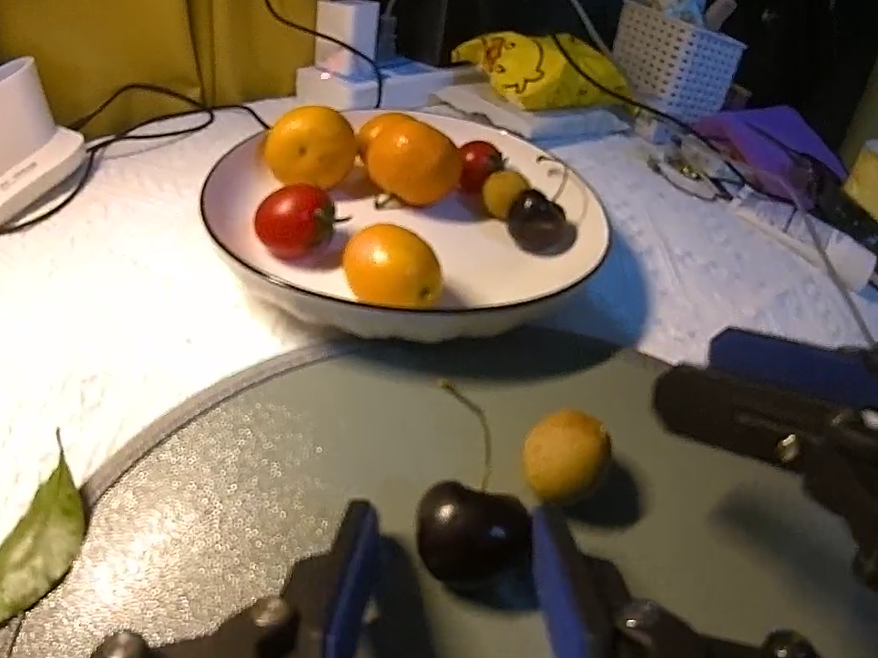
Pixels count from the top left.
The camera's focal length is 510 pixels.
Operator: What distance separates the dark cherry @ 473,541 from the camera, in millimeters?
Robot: 113mm
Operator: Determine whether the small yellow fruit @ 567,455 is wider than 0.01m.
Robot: Yep
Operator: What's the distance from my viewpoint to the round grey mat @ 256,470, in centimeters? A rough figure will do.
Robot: 14cm
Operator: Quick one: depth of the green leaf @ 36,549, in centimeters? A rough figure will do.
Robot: 10cm
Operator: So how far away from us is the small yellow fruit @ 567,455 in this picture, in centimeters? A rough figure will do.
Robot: 13cm
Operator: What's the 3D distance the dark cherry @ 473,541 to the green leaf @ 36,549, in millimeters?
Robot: 123mm
